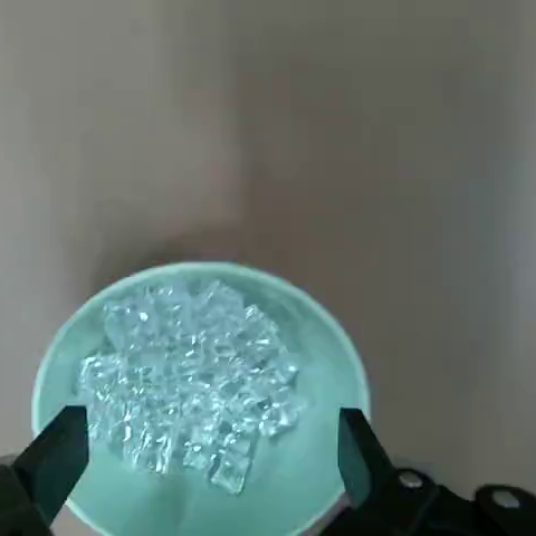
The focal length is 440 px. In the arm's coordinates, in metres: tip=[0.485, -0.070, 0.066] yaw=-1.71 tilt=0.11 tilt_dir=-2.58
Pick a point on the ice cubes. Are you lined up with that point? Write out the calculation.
Ice cubes: at (191, 369)
Spot straight below the gripper: (215, 359)
Offset right in the picture ≈ -0.012 m
Offset up in the picture ≈ -0.005 m
Picture right, in the arm's axes = (cos(yaw), sin(yaw)) = (cos(-1.71), sin(-1.71)) = (-0.139, -0.990)
Picture up, in the arm's axes = (-sin(yaw), cos(yaw)) = (0.990, -0.139)
Move = offset right · picture right + offset up · picture up = -0.012 · (-0.139, -0.990) + (-0.005) · (0.990, -0.139) = (-0.003, 0.013) m
New position = tip + move = (0.485, -0.070) + (-0.003, 0.013) = (0.482, -0.057) m
Length of the move = √((-0.003)² + 0.013²) = 0.013 m
Lined up (within 0.02 m)? 0.013 < 0.02, so yes
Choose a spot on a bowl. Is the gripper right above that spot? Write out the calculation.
Bowl: at (325, 490)
Spot straight below the gripper: (215, 359)
Offset right in the picture ≈ 0.045 m
Offset up in the picture ≈ -0.045 m
Picture right, in the arm's axes = (cos(yaw), sin(yaw)) = (cos(-1.71), sin(-1.71)) = (-0.139, -0.990)
Picture up, in the arm's axes = (-sin(yaw), cos(yaw)) = (0.990, -0.139)
Move = offset right · picture right + offset up · picture up = 0.045 · (-0.139, -0.990) + (-0.045) · (0.990, -0.139) = (-0.051, -0.038) m
New position = tip + move = (0.485, -0.070) + (-0.051, -0.038) = (0.434, -0.108) m
Length of the move = √((-0.051)² + (-0.038)²) = 0.064 m
Lined up (within 0.02 m)? 0.064 ≥ 0.02, so no
